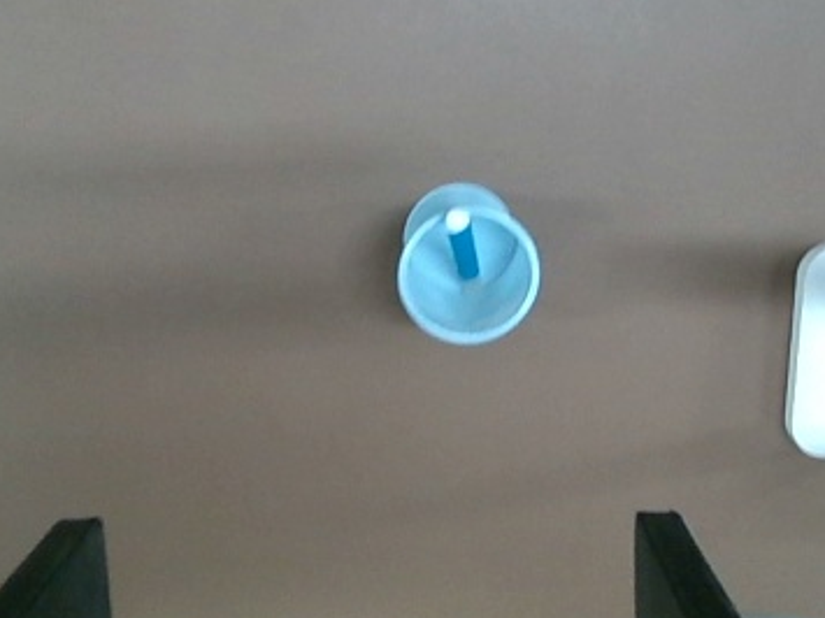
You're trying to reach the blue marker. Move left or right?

right

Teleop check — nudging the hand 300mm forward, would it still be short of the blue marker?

yes

